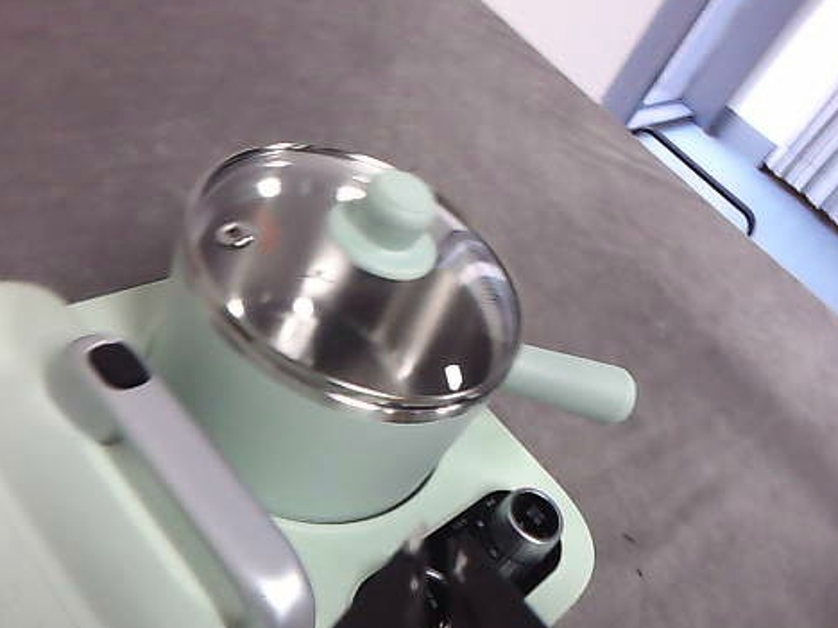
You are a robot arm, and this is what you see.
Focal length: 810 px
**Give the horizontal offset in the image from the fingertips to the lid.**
left by 1.9 in

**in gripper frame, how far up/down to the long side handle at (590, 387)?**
down by 3.4 in

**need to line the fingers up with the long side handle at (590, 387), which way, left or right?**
right

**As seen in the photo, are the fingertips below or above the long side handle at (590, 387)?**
below

